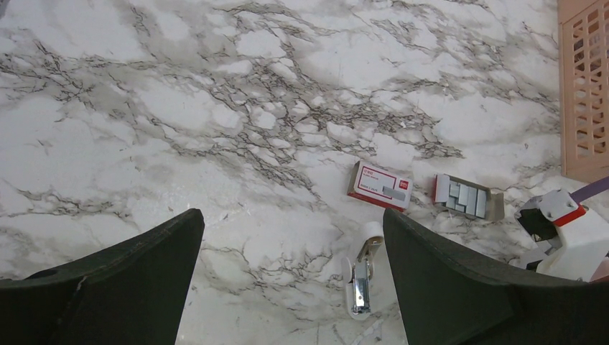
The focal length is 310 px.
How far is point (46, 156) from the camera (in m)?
0.302
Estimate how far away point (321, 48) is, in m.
0.392
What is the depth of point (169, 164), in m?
0.324
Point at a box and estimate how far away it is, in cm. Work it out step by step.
Pixel: (377, 186)
Edge pixels: (351, 176), (410, 197)
Size in the image = √((410 − 351)² + (197 − 176)²) = 63 px
Actual size ≈ 7.2 cm
Depth = focal length × actual size / size in the image = 310 × 7.2 / 63 = 35.4 cm
